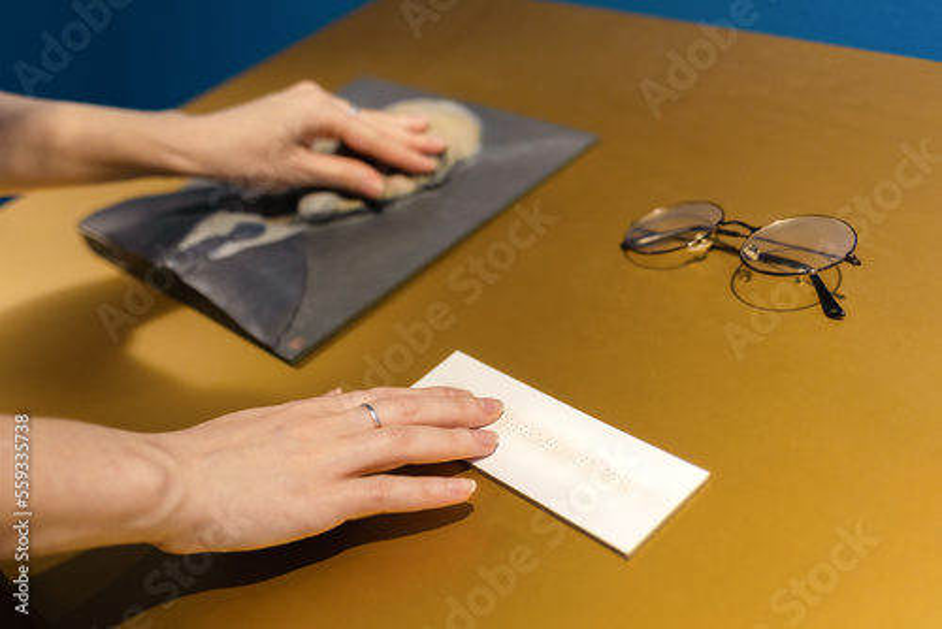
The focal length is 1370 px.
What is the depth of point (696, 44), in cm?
101.1
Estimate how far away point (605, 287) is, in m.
0.81
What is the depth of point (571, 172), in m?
0.92
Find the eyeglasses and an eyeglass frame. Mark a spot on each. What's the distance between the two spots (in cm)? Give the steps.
Eyeglasses: at (758, 245), depth ≈ 79.4 cm
Eyeglass frame: at (745, 258), depth ≈ 79.1 cm
Difference in the image plane ≈ 1.1 cm
Depth difference = 79.4 - 79.1 = 0.3 cm
Distance = sqrt(difference in the image plane^2 + depth difference^2) = sqrt(1.1^2 + 0.3^2) = 1.1 cm
